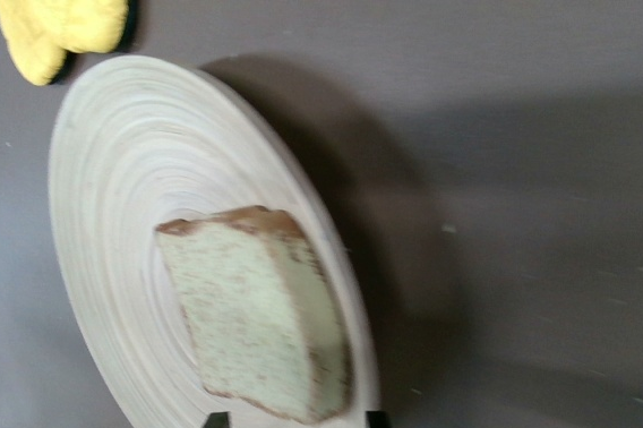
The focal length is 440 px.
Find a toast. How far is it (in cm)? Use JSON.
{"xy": [262, 328], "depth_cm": 21.8}
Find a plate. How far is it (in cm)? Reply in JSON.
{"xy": [130, 170], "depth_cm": 28.9}
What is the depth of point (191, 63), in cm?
26.0
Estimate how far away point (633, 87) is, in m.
0.136
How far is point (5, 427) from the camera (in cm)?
109.2
